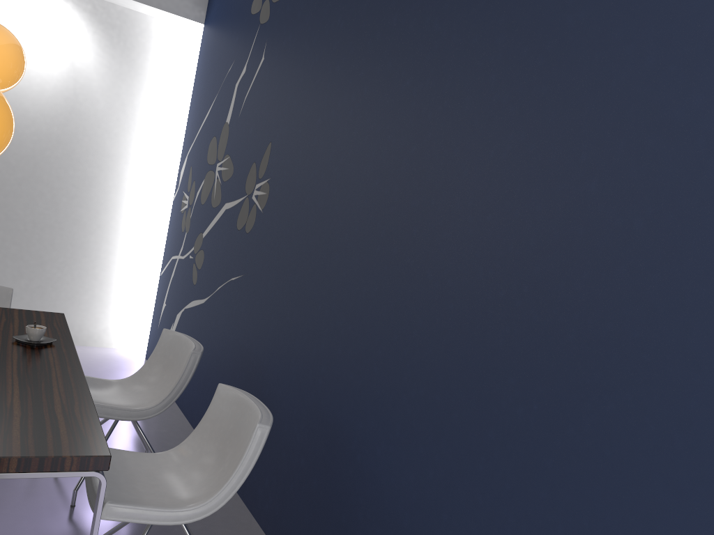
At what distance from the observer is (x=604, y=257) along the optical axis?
158 cm

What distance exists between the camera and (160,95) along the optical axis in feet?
19.5

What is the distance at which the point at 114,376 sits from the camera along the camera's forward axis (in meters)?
5.17

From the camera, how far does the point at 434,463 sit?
204 centimetres

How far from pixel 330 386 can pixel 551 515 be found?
1.28 meters

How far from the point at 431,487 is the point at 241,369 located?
1892 mm

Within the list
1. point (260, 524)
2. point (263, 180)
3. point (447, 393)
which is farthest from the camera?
point (263, 180)

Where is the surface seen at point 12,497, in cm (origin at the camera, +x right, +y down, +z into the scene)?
(-165, 110, 296)

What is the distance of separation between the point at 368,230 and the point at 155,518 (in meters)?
1.36

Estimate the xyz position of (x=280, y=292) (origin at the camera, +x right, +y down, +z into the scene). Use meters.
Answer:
(-0.41, 0.14, 3.33)

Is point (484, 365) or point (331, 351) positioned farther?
point (331, 351)

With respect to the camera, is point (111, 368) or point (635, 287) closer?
point (635, 287)

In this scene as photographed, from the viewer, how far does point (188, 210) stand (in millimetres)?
5293

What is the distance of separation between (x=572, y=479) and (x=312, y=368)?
5.01ft

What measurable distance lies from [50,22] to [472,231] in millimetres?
5012

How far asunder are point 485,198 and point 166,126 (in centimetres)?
476

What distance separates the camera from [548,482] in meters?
1.63

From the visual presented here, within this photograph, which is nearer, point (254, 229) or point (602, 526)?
point (602, 526)

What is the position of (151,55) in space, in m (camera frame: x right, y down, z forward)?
(-1.95, -2.01, 5.87)

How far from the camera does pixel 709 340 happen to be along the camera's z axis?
1.32 metres

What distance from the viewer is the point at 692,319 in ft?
4.45

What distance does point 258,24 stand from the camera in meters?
4.34

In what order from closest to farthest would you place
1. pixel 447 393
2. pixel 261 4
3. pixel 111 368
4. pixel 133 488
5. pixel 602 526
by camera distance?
pixel 602 526, pixel 447 393, pixel 133 488, pixel 261 4, pixel 111 368
